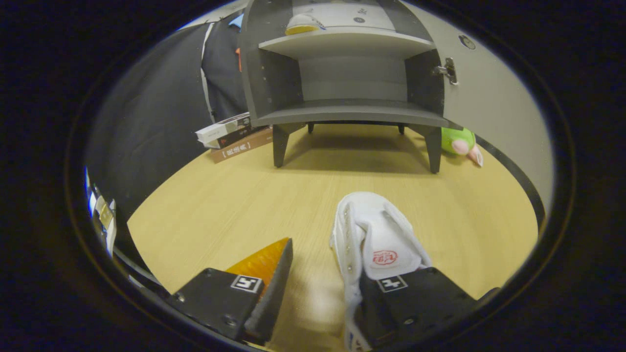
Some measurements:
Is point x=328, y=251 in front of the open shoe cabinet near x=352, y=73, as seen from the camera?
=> yes
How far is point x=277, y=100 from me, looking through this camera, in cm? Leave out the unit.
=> 30.4
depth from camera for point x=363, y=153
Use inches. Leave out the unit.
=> 14.5
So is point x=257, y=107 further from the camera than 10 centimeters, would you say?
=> yes
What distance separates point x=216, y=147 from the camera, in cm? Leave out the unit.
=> 39.8
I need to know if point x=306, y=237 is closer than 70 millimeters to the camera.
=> no
